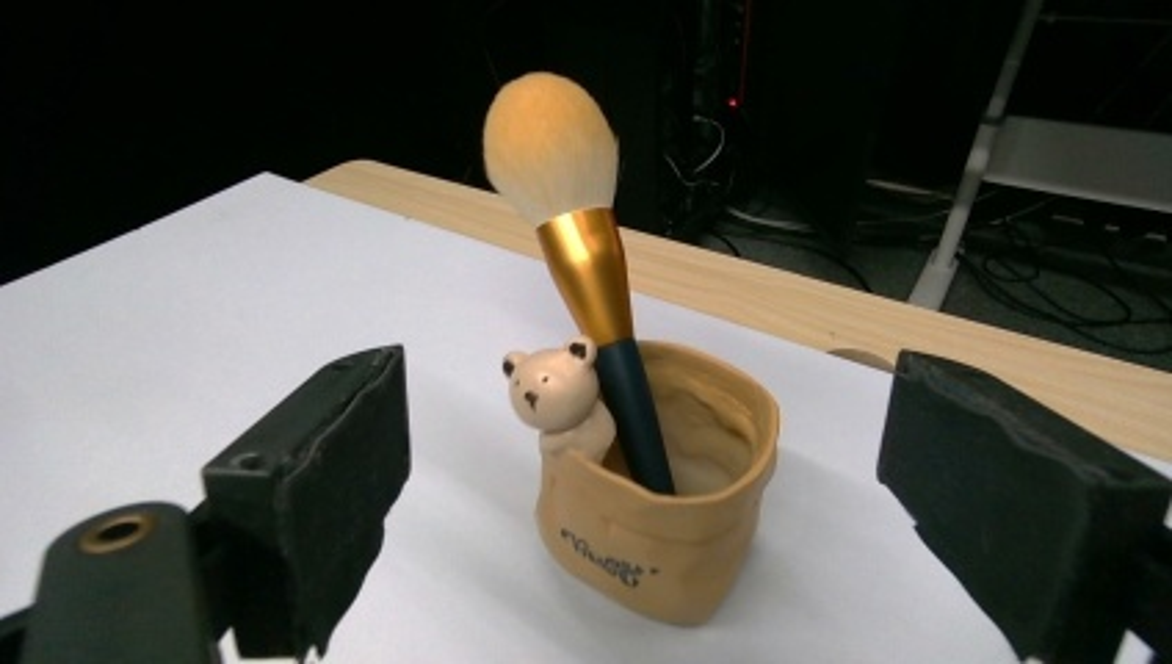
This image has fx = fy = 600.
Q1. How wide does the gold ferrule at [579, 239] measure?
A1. 2.4 cm.

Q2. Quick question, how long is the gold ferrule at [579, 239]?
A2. 4.5 cm.

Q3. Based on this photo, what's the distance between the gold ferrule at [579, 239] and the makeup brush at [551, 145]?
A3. 3.1 cm.

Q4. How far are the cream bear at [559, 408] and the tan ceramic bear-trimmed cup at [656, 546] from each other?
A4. 5.3 cm.

